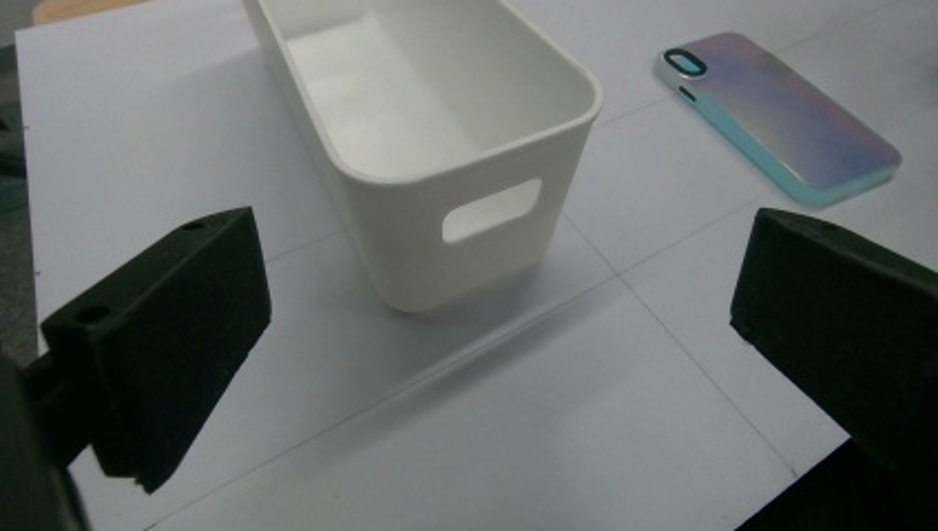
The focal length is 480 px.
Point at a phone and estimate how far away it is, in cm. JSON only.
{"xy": [782, 116], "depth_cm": 29.0}
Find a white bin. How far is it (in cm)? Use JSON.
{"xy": [443, 122], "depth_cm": 29.7}
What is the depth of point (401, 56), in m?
0.333
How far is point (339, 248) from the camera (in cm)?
24.5
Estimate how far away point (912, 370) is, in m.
0.062
